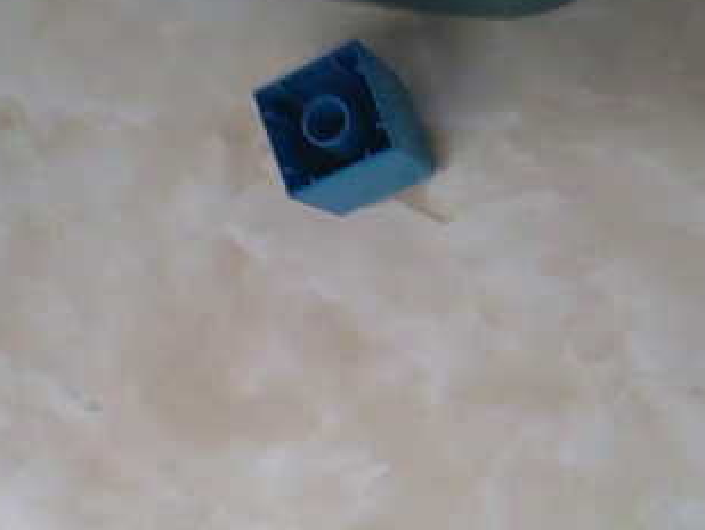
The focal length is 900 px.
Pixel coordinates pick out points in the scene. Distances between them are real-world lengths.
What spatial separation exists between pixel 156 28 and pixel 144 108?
0.090ft

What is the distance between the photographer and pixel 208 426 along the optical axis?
0.929ft

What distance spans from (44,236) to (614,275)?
191mm

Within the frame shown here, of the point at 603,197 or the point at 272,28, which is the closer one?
the point at 603,197

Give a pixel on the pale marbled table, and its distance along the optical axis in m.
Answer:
(646, 346), 0.241 m

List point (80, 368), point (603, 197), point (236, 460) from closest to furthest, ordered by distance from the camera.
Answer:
point (603, 197), point (236, 460), point (80, 368)

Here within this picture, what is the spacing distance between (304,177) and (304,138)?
0.012 m

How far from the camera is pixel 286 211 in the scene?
0.917 feet

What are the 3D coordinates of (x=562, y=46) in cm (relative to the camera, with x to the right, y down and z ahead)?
(5.8, -6.1, 25.5)

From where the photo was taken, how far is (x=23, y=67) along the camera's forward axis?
32.0cm

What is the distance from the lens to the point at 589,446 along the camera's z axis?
243 millimetres

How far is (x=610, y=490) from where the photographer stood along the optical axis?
241mm

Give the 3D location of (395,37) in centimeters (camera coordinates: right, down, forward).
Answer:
(1.3, -6.8, 27.2)

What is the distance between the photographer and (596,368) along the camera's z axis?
0.802ft

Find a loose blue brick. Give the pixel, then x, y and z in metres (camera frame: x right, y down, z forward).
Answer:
(343,126), at (-0.003, -0.037, 0.245)

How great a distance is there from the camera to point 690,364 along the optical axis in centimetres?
23.7

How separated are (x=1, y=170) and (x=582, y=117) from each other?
0.203 m

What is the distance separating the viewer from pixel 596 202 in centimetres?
24.8

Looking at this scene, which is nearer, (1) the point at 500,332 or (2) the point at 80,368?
(1) the point at 500,332
